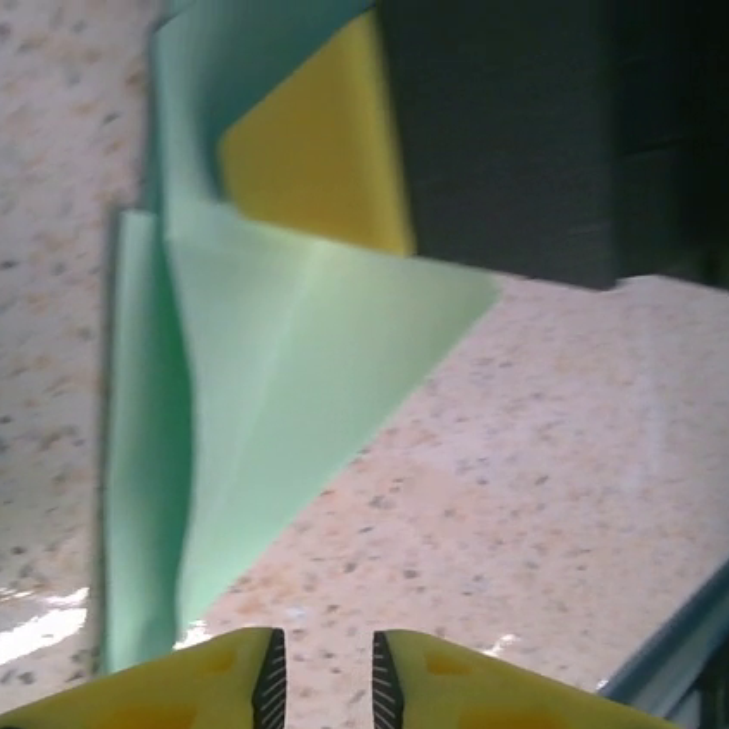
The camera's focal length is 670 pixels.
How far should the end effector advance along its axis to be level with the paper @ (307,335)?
The paper @ (307,335) is 7.7 centimeters ahead.

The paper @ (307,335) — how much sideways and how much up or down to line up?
I'd say 0.6 centimeters left and 1.9 centimeters up.

